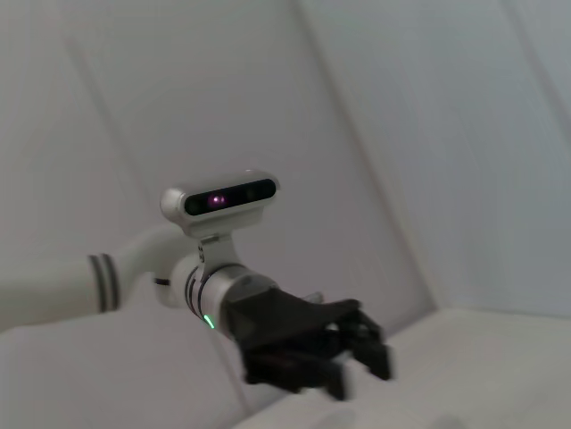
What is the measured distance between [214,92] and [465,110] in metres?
0.40

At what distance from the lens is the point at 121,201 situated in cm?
84.5

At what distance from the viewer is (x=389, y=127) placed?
90.3cm

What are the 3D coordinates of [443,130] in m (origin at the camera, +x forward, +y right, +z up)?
(0.793, 0.223, 0.125)

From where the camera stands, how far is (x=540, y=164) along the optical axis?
67.1 centimetres

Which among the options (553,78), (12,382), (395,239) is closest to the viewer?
(553,78)

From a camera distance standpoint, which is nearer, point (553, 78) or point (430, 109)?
point (553, 78)

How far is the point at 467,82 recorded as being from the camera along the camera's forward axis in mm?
722

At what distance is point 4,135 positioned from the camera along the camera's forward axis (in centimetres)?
79.7

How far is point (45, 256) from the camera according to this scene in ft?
2.65

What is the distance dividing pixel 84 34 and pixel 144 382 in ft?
1.79

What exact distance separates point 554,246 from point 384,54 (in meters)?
0.38

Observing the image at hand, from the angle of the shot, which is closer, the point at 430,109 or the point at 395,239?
the point at 430,109

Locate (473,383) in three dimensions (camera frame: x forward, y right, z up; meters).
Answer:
(0.617, 0.206, -0.190)

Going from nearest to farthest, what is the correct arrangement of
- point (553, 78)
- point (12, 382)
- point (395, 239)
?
point (553, 78)
point (12, 382)
point (395, 239)

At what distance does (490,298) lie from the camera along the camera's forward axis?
842mm

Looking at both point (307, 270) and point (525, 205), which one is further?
point (307, 270)

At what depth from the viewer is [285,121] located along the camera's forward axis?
0.94 meters

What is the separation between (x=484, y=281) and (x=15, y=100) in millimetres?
755

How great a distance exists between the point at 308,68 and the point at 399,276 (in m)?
0.41

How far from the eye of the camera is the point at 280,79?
93.9 cm

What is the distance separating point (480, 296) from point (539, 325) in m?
0.15

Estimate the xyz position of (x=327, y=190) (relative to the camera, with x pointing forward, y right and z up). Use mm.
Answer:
(954, 64, 44)
